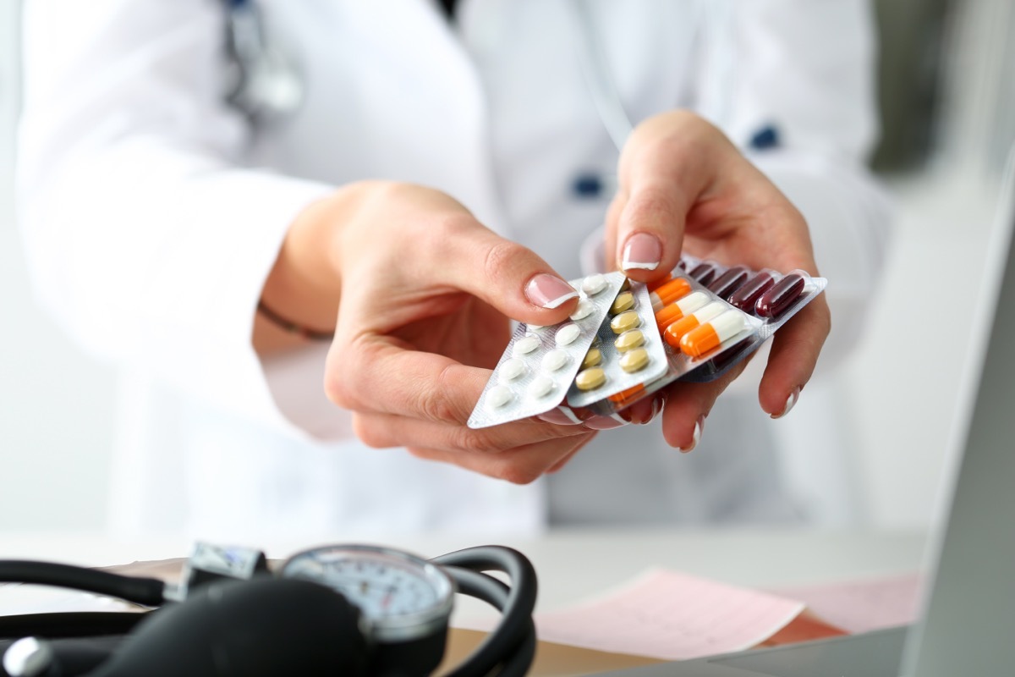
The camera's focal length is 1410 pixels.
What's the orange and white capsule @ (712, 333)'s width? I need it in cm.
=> 0.8 cm
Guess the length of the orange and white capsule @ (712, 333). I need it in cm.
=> 2.1 cm
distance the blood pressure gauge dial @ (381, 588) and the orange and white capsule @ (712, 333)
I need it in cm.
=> 12.7 cm
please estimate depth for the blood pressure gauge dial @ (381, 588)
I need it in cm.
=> 37.9 cm
